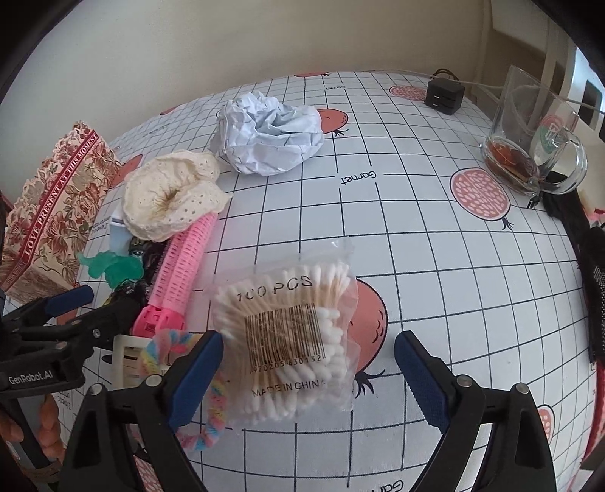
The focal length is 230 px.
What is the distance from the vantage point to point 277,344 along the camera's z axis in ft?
0.31

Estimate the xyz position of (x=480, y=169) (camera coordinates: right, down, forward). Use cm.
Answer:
(17.2, -9.6, 16.7)

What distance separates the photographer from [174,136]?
26.7cm

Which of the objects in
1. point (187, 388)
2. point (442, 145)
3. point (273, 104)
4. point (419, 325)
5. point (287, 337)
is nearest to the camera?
point (187, 388)

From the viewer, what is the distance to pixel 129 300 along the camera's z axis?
11.9 centimetres

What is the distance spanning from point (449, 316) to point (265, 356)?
107mm

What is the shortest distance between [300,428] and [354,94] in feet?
1.19

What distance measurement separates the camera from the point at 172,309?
0.393 ft

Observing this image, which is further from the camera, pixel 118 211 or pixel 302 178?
pixel 302 178

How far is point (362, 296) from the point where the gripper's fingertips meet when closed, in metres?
0.04

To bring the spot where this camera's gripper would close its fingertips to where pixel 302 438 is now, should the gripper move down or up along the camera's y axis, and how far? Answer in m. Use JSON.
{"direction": "down", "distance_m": 0.055}

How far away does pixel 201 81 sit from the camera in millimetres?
347

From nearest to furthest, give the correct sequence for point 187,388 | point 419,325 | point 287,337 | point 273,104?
point 187,388, point 287,337, point 419,325, point 273,104

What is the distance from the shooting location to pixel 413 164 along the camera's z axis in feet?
0.57

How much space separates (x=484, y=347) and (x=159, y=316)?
198 mm

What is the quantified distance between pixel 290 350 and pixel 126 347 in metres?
0.10

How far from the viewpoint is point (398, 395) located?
104mm

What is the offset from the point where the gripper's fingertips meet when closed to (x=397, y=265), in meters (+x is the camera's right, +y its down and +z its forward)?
(0.056, -0.037, 0.008)

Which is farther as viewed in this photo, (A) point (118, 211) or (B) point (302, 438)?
(A) point (118, 211)

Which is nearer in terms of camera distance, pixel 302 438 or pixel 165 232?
pixel 302 438

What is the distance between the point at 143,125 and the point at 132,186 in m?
0.39

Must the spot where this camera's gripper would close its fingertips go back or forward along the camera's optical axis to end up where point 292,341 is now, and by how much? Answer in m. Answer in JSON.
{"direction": "back", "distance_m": 0.037}

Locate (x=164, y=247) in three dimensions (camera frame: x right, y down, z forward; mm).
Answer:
(-101, -14, 143)

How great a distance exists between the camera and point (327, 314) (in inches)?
3.91

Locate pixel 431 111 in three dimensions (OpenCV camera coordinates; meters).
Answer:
(0.164, -0.203, 0.220)

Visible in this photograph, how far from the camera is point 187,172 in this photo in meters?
0.15

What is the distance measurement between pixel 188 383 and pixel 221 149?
162 millimetres
